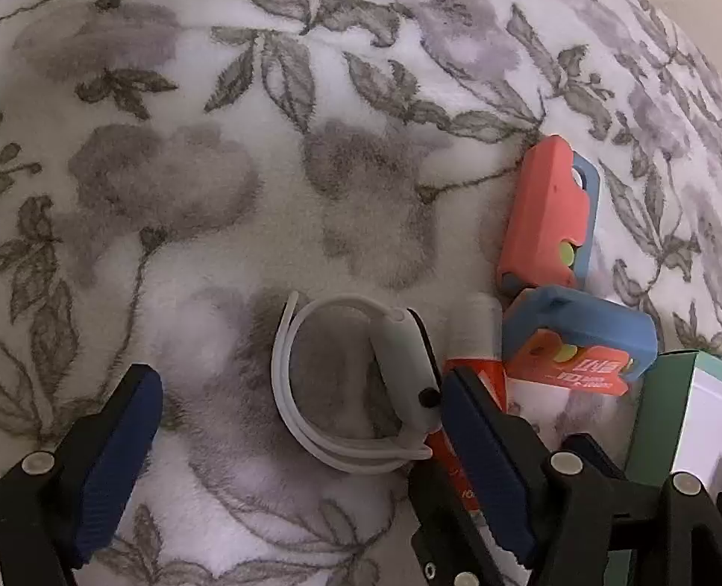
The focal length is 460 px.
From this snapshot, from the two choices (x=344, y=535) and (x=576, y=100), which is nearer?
(x=344, y=535)

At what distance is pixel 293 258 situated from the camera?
153mm

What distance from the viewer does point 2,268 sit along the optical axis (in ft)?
0.393

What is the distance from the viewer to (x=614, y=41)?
0.240m

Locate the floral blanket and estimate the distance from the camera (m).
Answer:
[76,113], 0.135 m

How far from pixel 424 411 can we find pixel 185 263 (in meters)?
0.088

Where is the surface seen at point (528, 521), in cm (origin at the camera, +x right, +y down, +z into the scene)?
(3.1, 4.2, 7.2)

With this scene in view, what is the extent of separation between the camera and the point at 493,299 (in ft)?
0.560

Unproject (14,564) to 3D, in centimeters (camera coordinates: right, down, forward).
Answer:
(-4.9, 4.3, 4.5)

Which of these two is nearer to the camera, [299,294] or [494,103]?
[299,294]

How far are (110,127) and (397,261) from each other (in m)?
0.116

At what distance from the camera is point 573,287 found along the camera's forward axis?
16.7 centimetres

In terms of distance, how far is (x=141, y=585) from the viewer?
0.119m

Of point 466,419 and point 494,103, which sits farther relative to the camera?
point 494,103

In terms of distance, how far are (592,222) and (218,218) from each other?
153 millimetres

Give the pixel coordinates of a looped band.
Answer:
[352, 389]

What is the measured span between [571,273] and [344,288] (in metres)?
0.090

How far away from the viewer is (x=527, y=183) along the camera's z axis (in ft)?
0.573

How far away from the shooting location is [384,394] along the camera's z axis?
156mm
